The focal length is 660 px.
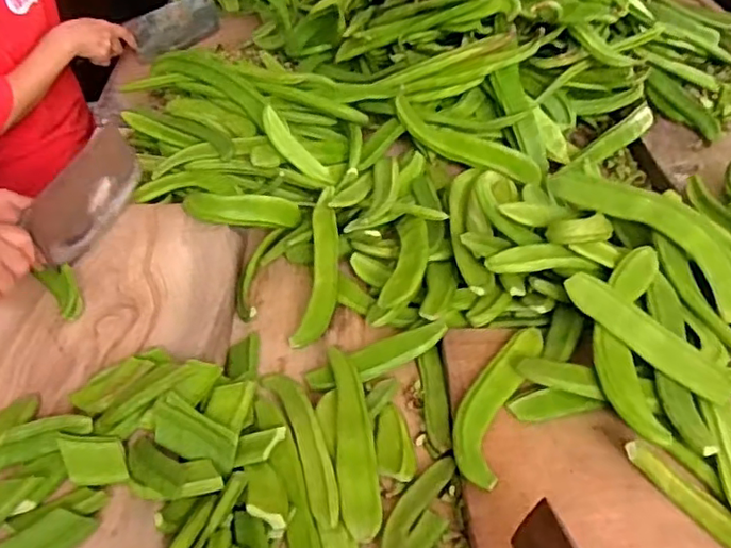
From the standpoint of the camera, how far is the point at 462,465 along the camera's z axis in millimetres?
552

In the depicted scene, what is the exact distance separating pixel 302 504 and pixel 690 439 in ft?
1.035

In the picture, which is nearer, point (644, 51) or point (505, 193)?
point (505, 193)

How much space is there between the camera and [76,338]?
24.82 inches

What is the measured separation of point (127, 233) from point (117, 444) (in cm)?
30.9

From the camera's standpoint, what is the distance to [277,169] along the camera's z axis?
31.16 inches

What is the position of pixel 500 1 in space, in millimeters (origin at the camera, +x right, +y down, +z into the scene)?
(179, -364, 894)

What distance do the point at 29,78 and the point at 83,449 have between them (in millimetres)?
707

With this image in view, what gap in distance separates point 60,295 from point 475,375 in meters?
0.425

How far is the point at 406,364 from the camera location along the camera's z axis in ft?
2.190

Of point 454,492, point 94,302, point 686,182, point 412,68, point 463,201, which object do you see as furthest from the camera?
point 412,68

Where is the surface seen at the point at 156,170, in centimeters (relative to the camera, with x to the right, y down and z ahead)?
(-26.6, -13.1, 82.4)

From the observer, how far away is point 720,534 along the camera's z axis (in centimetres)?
51.8

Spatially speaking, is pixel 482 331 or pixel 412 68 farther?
pixel 412 68

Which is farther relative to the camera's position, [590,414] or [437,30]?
[437,30]

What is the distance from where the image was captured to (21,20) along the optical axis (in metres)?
1.006

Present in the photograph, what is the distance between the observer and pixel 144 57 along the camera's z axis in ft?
3.641

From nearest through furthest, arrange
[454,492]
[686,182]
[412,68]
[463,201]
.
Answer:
[454,492], [463,201], [686,182], [412,68]

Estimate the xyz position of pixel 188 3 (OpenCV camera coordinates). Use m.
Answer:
(-0.321, -0.490, 1.176)

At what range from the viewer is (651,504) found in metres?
0.538

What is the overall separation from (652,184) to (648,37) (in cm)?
21.7

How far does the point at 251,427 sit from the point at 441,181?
0.449 metres

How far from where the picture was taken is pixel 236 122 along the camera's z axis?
880mm
